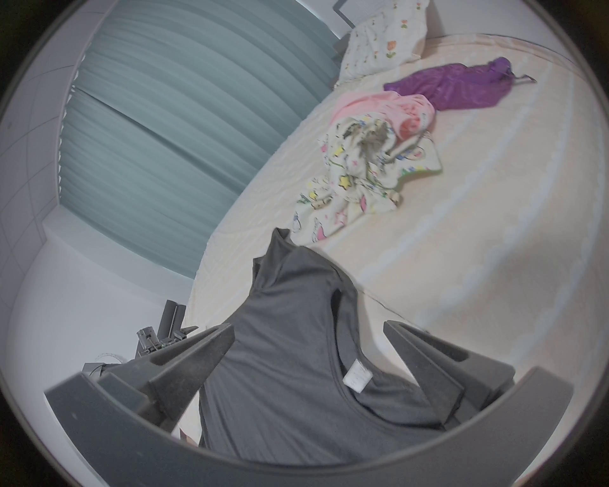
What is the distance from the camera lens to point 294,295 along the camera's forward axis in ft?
0.826

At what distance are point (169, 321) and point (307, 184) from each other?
2566 millimetres

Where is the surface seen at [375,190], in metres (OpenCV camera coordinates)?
(0.096, -0.072, 0.205)

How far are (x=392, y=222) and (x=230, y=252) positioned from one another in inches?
25.08

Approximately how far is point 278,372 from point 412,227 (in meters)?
0.271

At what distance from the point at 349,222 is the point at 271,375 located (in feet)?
0.881

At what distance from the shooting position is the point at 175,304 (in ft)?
6.225

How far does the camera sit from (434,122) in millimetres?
198

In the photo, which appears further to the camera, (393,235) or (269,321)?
(269,321)

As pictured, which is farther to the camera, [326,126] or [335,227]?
[326,126]

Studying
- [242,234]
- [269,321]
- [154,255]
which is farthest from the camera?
[154,255]

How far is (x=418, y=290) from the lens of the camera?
0.140m

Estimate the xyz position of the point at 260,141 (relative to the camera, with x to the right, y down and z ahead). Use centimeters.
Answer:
(-37.4, -89.1, 126.3)

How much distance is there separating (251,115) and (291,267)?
141.8 centimetres

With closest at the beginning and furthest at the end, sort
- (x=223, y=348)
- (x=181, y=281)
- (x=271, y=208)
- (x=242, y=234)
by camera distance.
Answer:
(x=223, y=348)
(x=271, y=208)
(x=242, y=234)
(x=181, y=281)

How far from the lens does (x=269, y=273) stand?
0.337 metres

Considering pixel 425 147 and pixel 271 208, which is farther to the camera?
pixel 271 208

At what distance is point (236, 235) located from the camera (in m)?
0.718

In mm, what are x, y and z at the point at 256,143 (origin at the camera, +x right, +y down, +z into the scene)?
(-411, -873, 1267)

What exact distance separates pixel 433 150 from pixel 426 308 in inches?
8.32

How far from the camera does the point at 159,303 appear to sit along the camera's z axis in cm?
182.9

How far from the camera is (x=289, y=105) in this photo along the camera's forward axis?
1096 millimetres

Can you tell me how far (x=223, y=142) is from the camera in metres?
1.198
